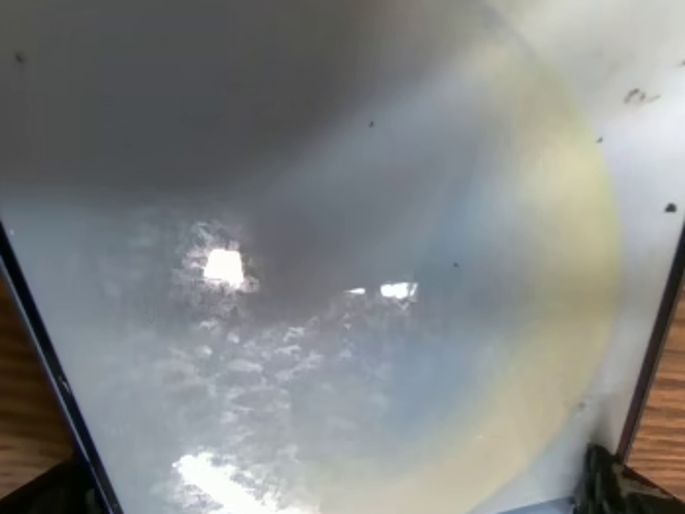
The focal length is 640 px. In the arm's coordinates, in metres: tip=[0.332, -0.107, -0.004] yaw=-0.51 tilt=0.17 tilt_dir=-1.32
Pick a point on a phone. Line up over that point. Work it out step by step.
Phone: at (336, 130)
Going straight down, the gripper lands at: (346, 487)
Gap right in the picture ≈ -0.002 m
Gap up in the picture ≈ 0.056 m
Picture right, in the arm's axes = (cos(yaw), sin(yaw)) = (cos(-0.51), sin(-0.51)) = (0.873, -0.488)
Picture up, in the arm's axes = (-sin(yaw), cos(yaw)) = (0.488, 0.873)
Move = gap right × picture right + gap up × picture up = -0.002 × (0.873, -0.488) + 0.056 × (0.488, 0.873) = (0.026, 0.050) m
Target = tip + move = (0.332, -0.107) + (0.026, 0.050) = (0.358, -0.057) m
Distance to move = √(0.026² + 0.050²) = 0.056 m
Lined up to begin with (within 0.02 m)? 0.056 ≥ 0.02, so no
